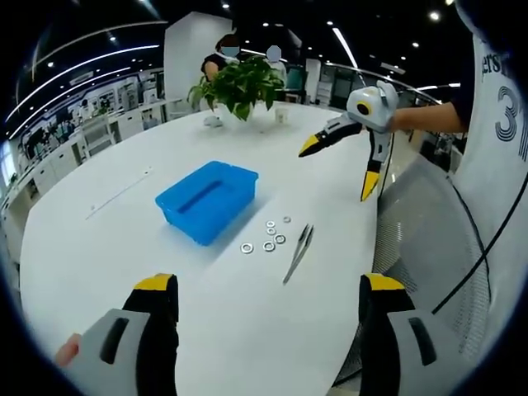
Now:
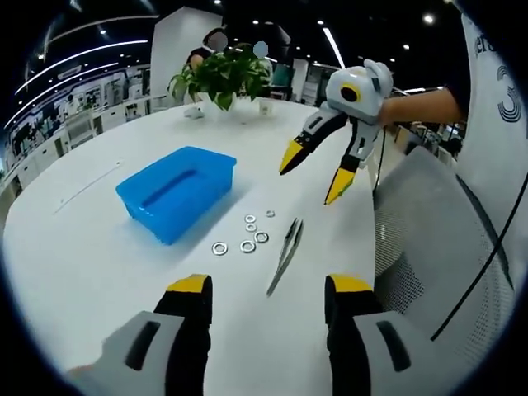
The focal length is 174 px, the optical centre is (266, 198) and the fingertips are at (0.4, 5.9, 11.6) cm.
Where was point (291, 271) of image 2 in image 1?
[304, 267]
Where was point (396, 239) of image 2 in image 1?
[395, 244]
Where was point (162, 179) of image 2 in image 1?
[194, 190]
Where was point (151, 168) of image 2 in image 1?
[184, 181]
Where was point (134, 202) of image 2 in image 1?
[171, 210]
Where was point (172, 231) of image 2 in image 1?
[207, 234]
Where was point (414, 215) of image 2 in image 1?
[411, 223]
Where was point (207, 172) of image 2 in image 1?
[233, 184]
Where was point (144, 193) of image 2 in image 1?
[179, 202]
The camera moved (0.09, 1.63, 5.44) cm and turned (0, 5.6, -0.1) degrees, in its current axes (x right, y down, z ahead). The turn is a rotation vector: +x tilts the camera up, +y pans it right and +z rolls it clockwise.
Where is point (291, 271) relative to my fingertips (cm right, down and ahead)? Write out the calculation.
In image 1: (304, 267)
Lens distortion: small
With the camera's turn undone = (304, 267) rotated by (0, -5.6, 0.1) degrees = (286, 266)
Shift in x = 286 - 291 = -5 px, too small to triangulate
Depth ≈ 18.5 cm
Right of the camera ≈ 2.9 cm
Down from the camera ≈ 8.4 cm
Offset = (right, down, depth) - fingertips = (2.9, 8.4, 18.5) - (0.4, 5.9, 11.6) = (2.5, 2.5, 6.9) cm
Is that point where the fingertips would close? no
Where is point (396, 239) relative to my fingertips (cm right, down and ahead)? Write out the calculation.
In image 1: (395, 244)
Lens distortion: too large to triangulate
Depth ≈ 22.3 cm
Right of the camera ≈ 21.5 cm
Down from the camera ≈ 6.9 cm
Offset = (right, down, depth) - fingertips = (21.5, 6.9, 22.3) - (0.4, 5.9, 11.6) = (21.1, 1.0, 10.7) cm
Is that point where the fingertips would close? no
